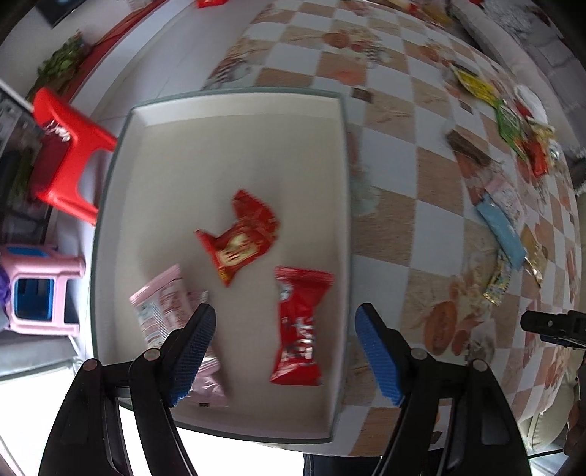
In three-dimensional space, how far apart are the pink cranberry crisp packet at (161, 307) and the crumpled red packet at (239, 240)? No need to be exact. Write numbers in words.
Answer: Seventy-six millimetres
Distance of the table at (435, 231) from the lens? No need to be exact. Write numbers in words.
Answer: One hundred ninety-eight millimetres
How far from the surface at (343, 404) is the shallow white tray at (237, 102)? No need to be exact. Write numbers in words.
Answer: Two hundred ninety-six millimetres
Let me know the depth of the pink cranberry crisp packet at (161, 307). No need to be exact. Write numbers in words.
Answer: One hundred forty-four millimetres
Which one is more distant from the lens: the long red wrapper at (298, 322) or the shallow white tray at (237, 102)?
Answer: The shallow white tray
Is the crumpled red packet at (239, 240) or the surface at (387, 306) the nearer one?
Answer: The crumpled red packet at (239, 240)
